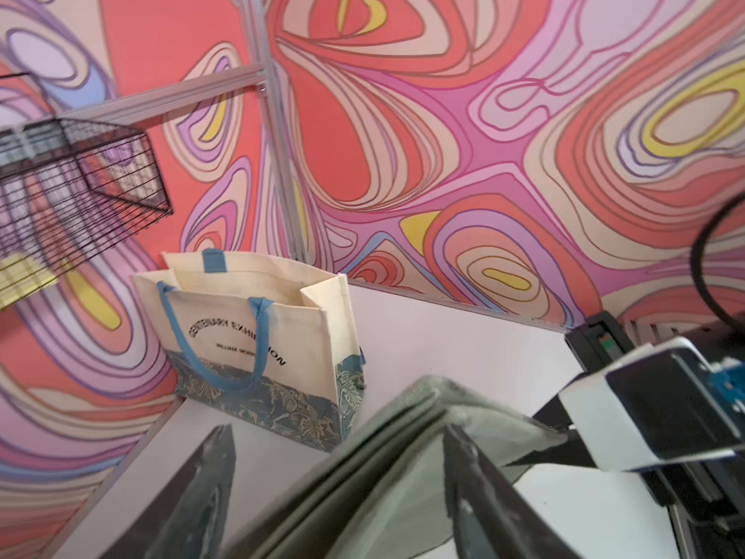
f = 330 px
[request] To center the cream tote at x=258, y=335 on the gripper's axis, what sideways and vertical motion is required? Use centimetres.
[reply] left: 10 cm, down: 19 cm
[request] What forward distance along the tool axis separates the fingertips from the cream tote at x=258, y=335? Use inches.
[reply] around 11 in
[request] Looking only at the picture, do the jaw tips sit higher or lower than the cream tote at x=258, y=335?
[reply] lower
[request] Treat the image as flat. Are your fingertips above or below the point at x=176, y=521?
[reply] above
